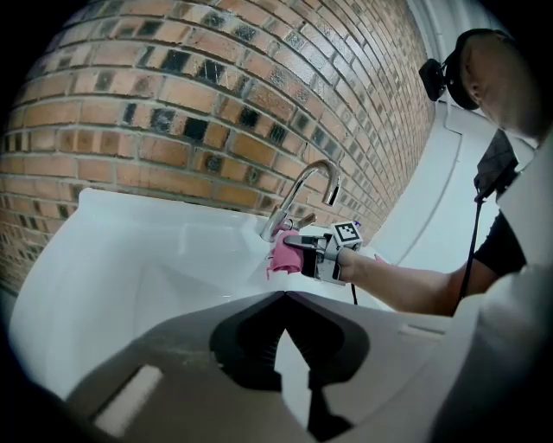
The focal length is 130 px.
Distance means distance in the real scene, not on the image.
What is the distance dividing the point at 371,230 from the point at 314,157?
3.290 feet

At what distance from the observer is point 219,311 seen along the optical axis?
0.064 m

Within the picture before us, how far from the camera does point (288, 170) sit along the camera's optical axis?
363mm

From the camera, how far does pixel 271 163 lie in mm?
330

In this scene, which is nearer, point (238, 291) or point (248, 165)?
point (238, 291)

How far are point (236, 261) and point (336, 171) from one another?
281mm

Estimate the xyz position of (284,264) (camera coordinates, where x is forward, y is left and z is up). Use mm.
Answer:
(302, -13, -96)

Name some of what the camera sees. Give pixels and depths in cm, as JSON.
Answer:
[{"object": "cloth", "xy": [283, 253], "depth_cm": 32.0}, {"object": "faucet", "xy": [288, 201], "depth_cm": 33.5}]

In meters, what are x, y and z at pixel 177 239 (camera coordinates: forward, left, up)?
(0.237, 0.218, -0.033)

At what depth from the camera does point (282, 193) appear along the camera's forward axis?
0.400 meters

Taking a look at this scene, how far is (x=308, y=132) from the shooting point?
1.040 ft

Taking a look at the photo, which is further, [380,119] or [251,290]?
[380,119]

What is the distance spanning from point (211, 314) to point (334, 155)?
1.632 feet

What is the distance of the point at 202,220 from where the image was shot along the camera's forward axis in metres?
0.297

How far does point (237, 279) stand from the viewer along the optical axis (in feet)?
0.846

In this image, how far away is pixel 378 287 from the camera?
0.715 feet

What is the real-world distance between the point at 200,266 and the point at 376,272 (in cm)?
36.3

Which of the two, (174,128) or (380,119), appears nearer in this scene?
(174,128)
